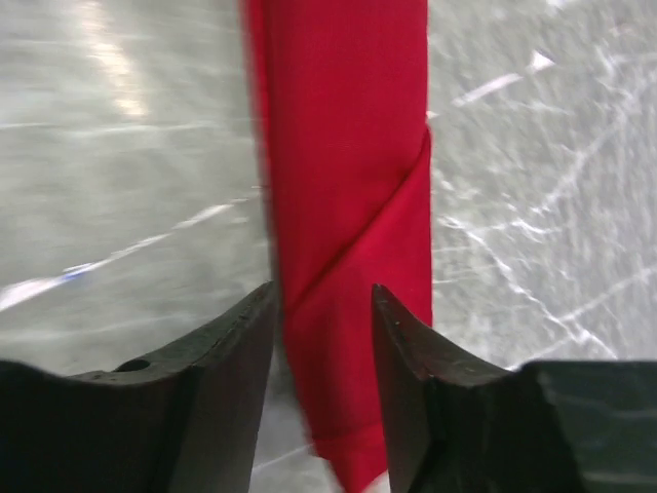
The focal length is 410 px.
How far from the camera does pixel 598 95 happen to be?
0.306 m

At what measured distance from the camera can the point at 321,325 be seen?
18.0cm

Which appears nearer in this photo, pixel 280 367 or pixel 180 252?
pixel 180 252

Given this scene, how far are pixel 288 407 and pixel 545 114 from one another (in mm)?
248

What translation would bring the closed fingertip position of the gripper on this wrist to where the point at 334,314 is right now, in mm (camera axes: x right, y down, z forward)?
(4, 13, 32)

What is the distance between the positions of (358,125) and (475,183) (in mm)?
102

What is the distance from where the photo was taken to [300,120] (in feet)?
0.544

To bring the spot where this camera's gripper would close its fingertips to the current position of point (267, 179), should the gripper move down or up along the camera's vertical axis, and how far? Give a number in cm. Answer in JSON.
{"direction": "up", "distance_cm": 4.6}

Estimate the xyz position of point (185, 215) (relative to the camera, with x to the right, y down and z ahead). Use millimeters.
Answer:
(-59, -11, 158)

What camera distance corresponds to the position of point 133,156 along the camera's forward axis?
145 millimetres

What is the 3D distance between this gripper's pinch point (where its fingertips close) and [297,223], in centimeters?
3.8

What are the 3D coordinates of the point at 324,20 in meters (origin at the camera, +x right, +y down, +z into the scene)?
(-0.005, -0.091, 0.164)

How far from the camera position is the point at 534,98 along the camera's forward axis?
264 millimetres

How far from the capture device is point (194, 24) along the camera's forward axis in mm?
150

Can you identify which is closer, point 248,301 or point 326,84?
point 248,301

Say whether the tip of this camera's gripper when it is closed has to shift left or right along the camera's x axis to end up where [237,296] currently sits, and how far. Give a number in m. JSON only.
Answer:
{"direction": "left", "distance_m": 0.037}

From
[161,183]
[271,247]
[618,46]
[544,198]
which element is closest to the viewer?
[161,183]

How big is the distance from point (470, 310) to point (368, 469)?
0.381 ft

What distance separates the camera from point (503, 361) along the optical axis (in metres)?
0.288

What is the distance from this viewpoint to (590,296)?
0.345 meters

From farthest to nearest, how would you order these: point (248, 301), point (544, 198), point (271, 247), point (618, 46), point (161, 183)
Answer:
point (618, 46) > point (544, 198) > point (271, 247) > point (161, 183) > point (248, 301)

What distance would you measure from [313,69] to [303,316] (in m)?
0.104

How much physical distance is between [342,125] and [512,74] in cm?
14.2

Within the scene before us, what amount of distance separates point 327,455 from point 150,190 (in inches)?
5.80

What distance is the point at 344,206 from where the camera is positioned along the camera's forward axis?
0.181 m

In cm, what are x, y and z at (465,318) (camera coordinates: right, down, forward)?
(8.3, 4.8, 25.8)

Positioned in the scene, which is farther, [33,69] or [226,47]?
[226,47]
